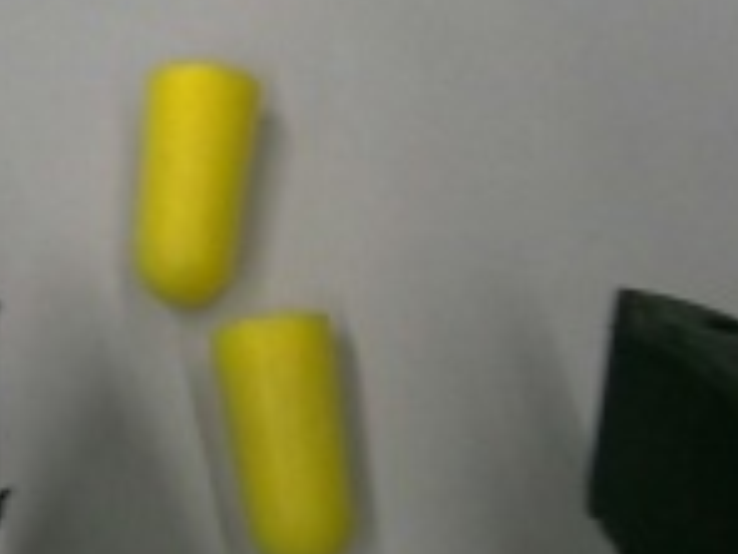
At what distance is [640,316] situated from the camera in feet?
0.295

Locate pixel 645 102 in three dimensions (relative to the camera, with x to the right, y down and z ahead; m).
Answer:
(0.030, -0.019, 0.127)

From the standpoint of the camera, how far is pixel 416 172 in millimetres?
122

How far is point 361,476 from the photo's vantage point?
0.370ft

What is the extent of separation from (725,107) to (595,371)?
3.4 centimetres

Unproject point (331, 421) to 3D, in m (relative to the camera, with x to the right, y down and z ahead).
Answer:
(-0.004, 0.014, 0.105)

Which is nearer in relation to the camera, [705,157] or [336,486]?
[336,486]

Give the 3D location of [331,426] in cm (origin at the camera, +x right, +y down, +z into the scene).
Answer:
(-0.4, 1.4, 10.4)

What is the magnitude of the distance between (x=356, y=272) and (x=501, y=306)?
0.016 meters

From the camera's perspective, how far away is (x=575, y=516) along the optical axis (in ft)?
0.375

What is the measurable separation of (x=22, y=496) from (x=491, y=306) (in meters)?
0.053

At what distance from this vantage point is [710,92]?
5.04 inches

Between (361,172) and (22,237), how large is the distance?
0.125 ft

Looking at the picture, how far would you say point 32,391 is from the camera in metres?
0.111

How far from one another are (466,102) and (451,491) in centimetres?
4.3

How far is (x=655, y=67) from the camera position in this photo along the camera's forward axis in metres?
0.128

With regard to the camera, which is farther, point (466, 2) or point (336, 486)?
point (466, 2)

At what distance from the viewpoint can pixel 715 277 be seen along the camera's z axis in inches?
4.82

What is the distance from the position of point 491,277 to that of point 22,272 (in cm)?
5.1

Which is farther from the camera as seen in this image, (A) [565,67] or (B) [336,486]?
(A) [565,67]

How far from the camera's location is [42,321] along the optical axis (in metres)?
0.113
